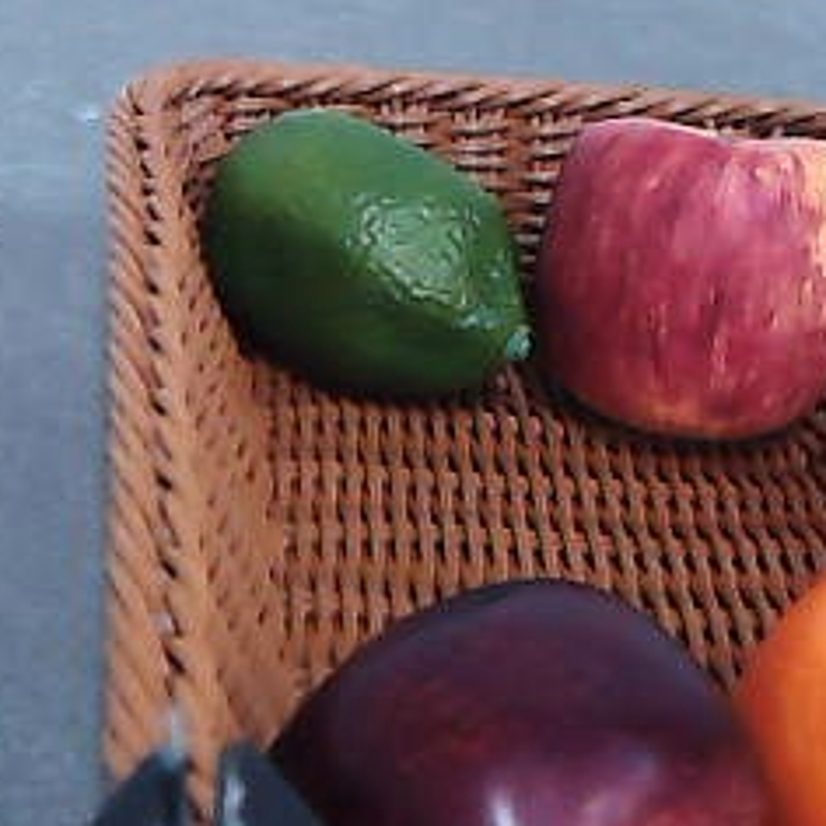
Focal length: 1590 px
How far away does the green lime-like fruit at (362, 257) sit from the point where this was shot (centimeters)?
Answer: 34.6 centimeters
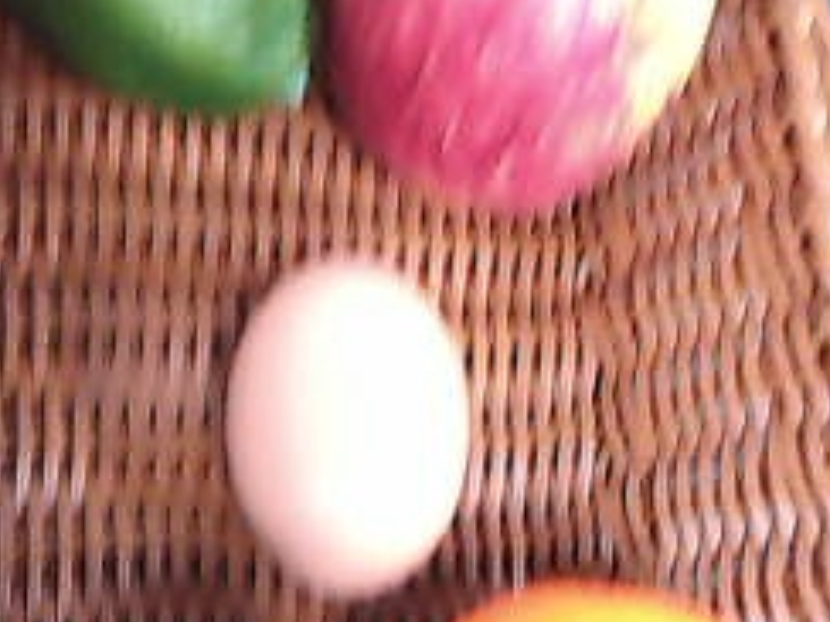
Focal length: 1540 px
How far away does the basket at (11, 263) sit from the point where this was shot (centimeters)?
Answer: 29.2 centimeters
